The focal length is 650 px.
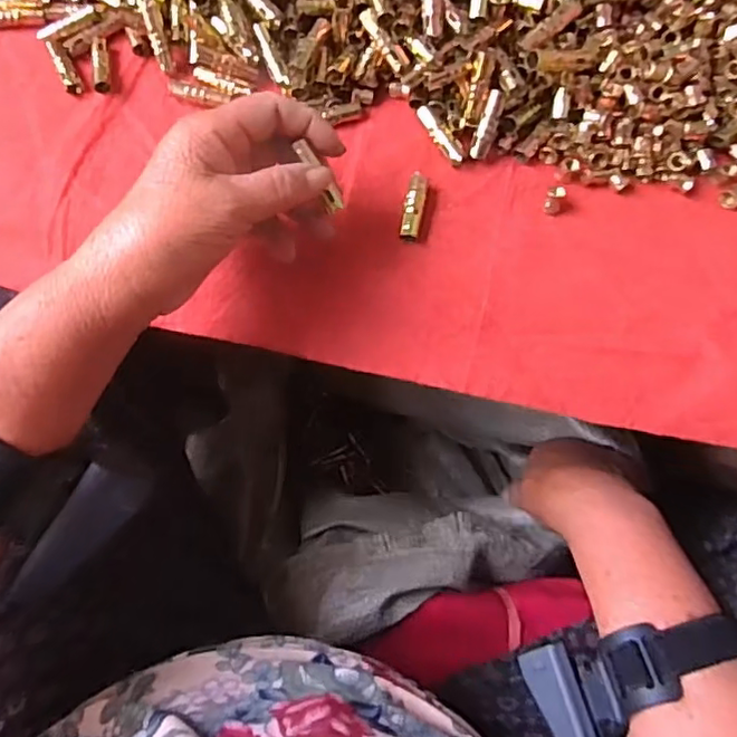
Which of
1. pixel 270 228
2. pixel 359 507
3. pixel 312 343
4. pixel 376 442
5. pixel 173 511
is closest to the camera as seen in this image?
pixel 270 228

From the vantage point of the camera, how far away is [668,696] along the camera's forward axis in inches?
14.25

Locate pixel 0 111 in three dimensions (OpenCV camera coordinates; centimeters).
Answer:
(-22.4, -15.6, 36.3)

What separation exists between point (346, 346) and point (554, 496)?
186 millimetres

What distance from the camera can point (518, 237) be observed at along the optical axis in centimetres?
36.6

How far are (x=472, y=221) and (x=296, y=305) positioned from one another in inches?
4.35

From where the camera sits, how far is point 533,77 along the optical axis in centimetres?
35.9

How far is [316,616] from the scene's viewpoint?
49.3 cm

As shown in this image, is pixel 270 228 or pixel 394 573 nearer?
pixel 270 228

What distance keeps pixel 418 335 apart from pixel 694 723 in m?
0.22

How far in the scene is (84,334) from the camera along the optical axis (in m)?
0.27

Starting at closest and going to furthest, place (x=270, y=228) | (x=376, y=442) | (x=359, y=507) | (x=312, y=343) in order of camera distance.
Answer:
(x=270, y=228) < (x=312, y=343) < (x=359, y=507) < (x=376, y=442)

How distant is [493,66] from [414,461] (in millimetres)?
427

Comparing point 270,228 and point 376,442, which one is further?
point 376,442

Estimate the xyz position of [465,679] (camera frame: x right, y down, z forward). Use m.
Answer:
(0.060, 0.196, 0.472)

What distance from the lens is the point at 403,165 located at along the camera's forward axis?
37.3 cm

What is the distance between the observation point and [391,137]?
0.38 meters

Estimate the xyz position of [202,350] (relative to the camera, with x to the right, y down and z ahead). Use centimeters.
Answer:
(-13.8, -1.8, 53.5)

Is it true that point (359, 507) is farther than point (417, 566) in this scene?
Yes

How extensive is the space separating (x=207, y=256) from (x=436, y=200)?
15.1 centimetres

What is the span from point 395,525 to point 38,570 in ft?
0.93

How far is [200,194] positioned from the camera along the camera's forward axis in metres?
0.27

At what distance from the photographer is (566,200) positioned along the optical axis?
371 mm
